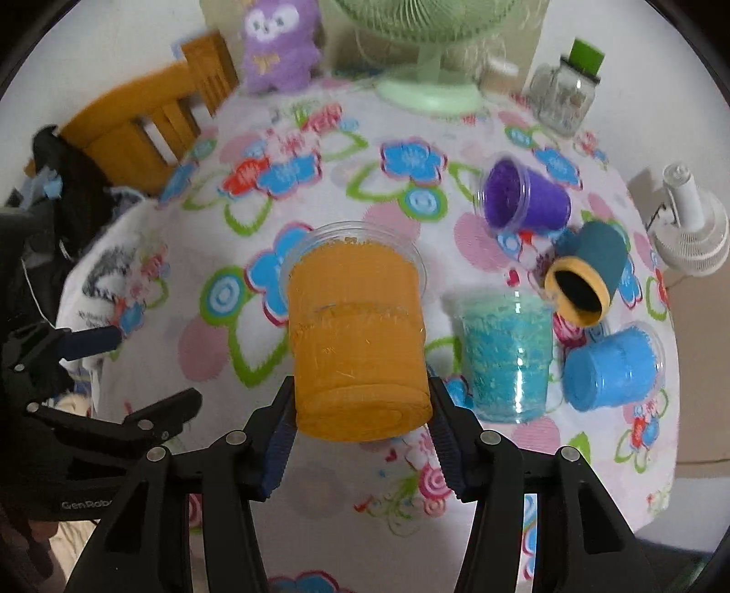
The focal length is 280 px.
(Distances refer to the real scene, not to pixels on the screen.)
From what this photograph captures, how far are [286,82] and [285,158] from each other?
19.4 centimetres

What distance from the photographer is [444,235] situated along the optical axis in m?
0.244

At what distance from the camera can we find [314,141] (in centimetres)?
29.6

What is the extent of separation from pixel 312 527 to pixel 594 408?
0.239 meters

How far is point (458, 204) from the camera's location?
0.256 meters

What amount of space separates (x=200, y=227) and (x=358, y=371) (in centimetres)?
26.5

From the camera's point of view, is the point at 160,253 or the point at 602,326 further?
the point at 160,253

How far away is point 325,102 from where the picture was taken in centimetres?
33.0

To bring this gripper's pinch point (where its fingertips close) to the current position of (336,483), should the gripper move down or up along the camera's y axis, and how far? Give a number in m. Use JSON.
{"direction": "down", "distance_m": 0.090}

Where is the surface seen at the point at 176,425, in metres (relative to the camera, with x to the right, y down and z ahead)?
(-0.093, 0.057, 0.109)

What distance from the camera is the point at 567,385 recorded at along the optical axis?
188 mm

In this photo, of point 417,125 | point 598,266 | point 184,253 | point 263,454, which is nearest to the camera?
point 263,454

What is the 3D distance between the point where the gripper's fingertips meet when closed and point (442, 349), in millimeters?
102

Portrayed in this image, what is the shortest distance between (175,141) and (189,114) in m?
0.086

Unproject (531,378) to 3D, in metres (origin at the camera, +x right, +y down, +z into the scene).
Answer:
(0.102, 0.040, 0.145)

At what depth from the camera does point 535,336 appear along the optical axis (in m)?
0.146

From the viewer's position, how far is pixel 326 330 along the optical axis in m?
0.100

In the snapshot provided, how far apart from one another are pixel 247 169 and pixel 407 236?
0.687 ft

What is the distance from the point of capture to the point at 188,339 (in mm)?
218

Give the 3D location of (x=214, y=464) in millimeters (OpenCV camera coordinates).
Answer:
(-41, 42, 61)

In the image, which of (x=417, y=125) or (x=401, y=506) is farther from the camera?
(x=417, y=125)

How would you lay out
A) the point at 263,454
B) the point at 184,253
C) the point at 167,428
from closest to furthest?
the point at 263,454 → the point at 167,428 → the point at 184,253

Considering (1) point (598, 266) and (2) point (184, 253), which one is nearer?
(1) point (598, 266)

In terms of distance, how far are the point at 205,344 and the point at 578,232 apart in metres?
0.364

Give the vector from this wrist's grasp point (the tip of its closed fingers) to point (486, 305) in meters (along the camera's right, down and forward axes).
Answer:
(0.075, -0.040, 0.032)

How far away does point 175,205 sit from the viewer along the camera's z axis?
0.273 metres

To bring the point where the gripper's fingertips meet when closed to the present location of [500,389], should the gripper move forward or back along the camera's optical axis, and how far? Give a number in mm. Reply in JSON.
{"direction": "forward", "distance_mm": 23}
